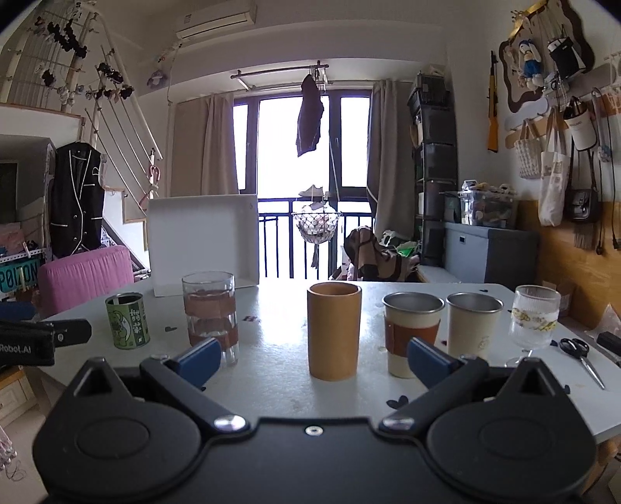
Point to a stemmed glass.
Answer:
(535, 319)

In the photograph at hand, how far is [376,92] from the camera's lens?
2373 mm

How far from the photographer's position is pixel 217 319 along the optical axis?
1.214 ft

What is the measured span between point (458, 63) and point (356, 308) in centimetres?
244.1

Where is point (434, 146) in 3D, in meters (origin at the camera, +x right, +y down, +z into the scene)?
(0.899, -0.935, 1.936)

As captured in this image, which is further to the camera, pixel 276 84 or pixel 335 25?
pixel 276 84

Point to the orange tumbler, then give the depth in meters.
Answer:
(333, 329), 0.342 meters

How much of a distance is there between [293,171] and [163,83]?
1.682 meters

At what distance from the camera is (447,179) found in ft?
6.479

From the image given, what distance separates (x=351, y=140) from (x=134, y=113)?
6.691ft

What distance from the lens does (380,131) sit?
8.078 ft

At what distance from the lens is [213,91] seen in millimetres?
2500

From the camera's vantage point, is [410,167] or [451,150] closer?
[451,150]

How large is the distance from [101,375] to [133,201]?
7.586 ft

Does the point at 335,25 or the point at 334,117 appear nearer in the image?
the point at 335,25

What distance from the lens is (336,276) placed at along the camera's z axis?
285.9 centimetres

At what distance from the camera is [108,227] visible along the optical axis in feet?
5.178

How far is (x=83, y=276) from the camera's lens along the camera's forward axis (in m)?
1.219

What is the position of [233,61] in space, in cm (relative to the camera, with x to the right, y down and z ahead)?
(-73.6, -183.6, 198.3)
